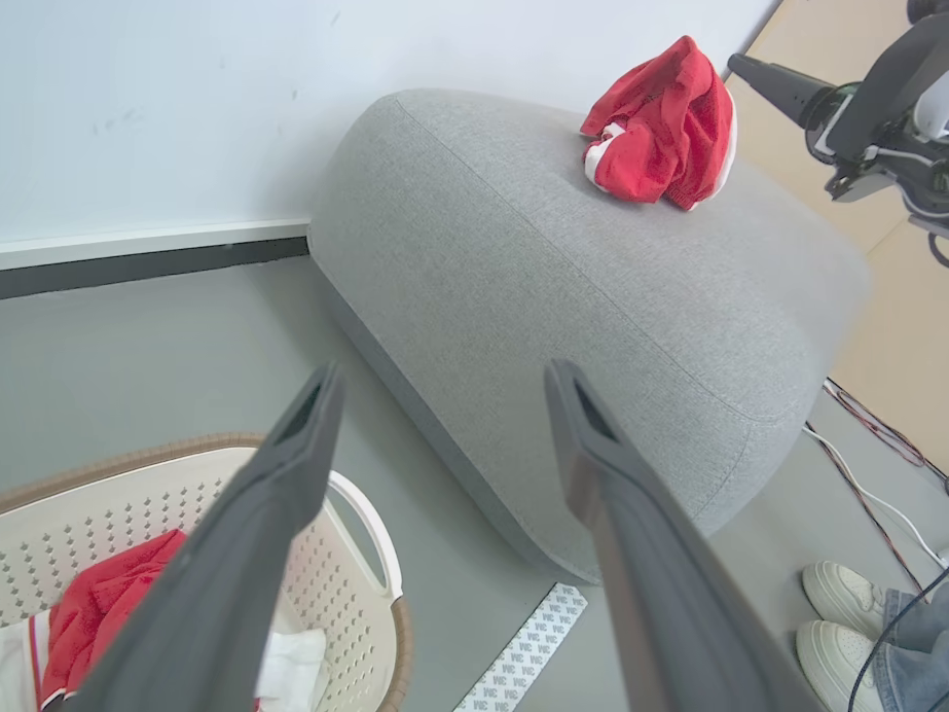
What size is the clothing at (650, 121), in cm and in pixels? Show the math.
Real size ≈ 15.8 cm
Edges: (622, 76), (701, 201)
Size in pixels = √((701 - 622)² + (201 - 76)²) = 148 px
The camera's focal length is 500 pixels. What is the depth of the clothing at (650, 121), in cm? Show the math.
Distance from the camera = focal length × real size / size in pixels = 500 × 15.8 / 148 = 53.4 cm
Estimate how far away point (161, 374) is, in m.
0.56
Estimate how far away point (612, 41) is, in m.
0.93
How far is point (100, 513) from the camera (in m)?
0.35
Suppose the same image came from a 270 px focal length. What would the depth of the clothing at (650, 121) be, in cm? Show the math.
Distance from the camera = focal length × real size / size in pixels = 270 × 15.8 / 148 = 28.8 cm
